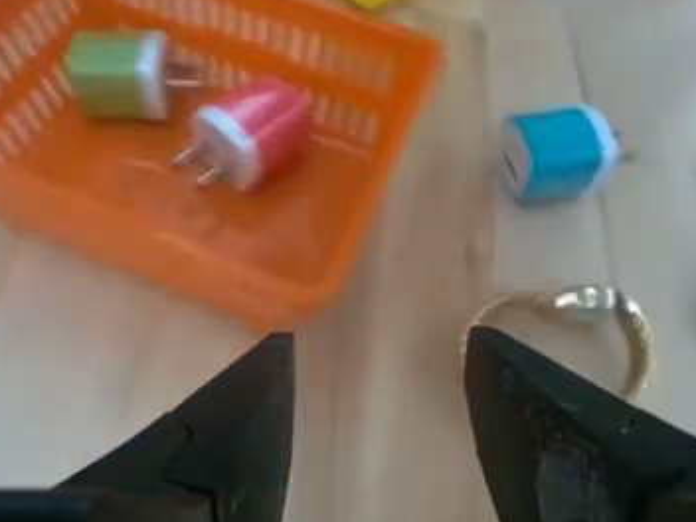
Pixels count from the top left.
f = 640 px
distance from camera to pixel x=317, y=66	24.2 centimeters
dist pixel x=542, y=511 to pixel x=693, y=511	2.8 centimeters
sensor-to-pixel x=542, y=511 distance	8.0 centimeters
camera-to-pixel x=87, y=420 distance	19.9 centimeters
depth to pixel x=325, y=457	20.1 centimeters
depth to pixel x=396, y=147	19.5 centimeters
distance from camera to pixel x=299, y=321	21.4 centimeters
